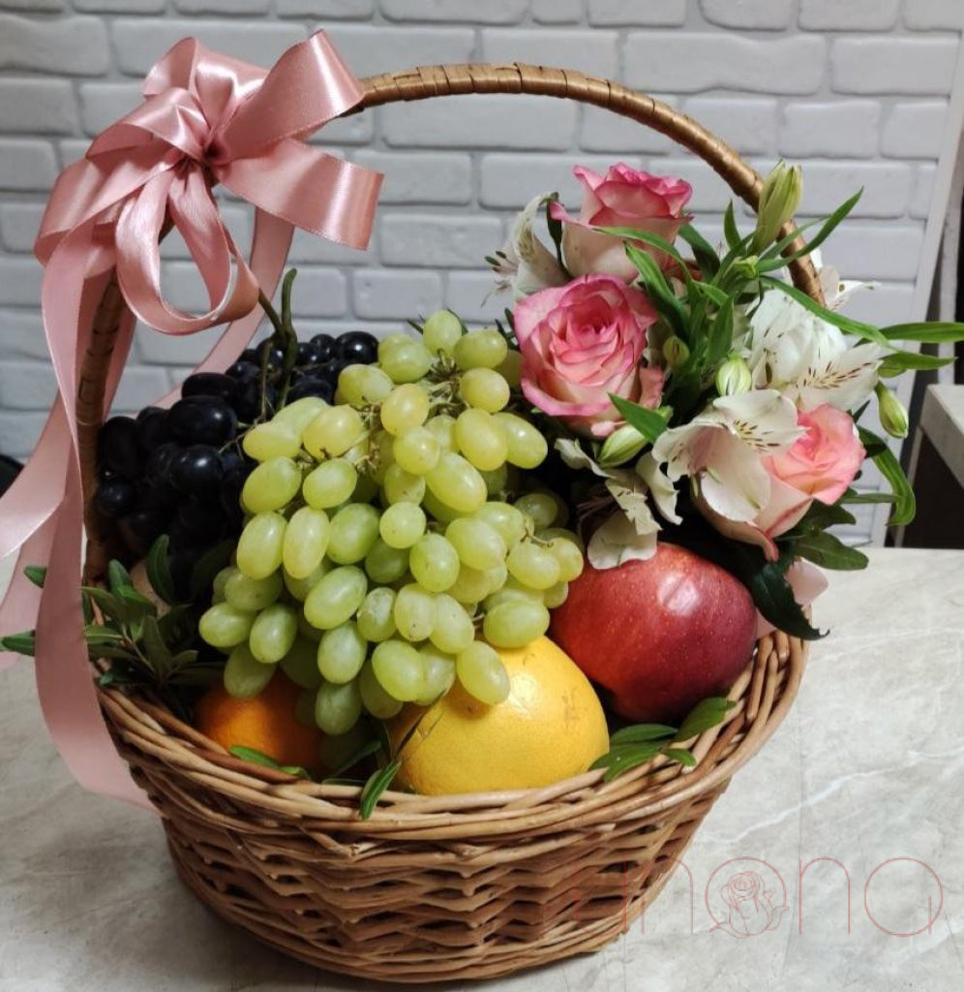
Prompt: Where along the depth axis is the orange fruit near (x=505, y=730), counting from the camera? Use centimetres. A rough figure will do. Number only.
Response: 65

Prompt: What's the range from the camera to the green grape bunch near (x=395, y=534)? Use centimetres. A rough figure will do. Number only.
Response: 64

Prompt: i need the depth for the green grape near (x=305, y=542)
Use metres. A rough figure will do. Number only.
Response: 0.64

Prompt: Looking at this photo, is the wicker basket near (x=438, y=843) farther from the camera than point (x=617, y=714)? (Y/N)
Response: N

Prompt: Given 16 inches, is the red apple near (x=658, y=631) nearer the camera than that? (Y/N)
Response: N

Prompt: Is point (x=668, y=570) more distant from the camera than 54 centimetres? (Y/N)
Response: Y

